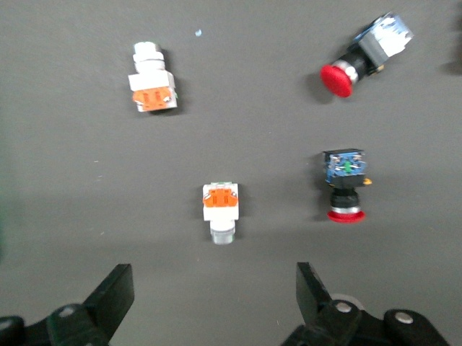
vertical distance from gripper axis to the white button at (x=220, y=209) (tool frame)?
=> up: 0.7 inches
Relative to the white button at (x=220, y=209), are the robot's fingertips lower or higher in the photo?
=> lower
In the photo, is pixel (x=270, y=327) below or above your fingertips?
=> below
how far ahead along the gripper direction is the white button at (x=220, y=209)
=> around 5.0 inches
